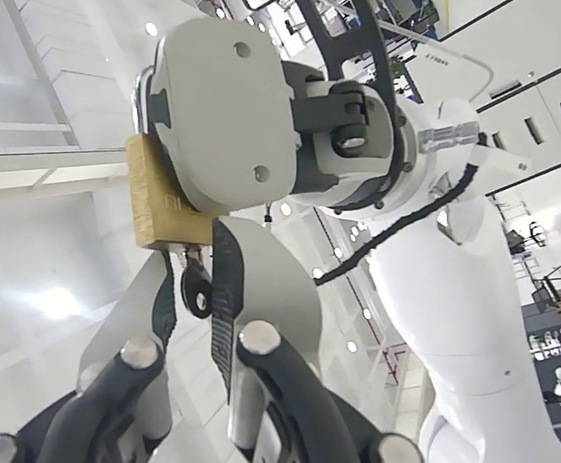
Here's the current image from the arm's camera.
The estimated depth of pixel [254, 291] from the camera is 9.7cm.
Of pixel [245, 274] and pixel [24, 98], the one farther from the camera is pixel [24, 98].
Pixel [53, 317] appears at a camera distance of 322.9cm.
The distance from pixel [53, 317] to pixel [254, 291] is 375.5cm.
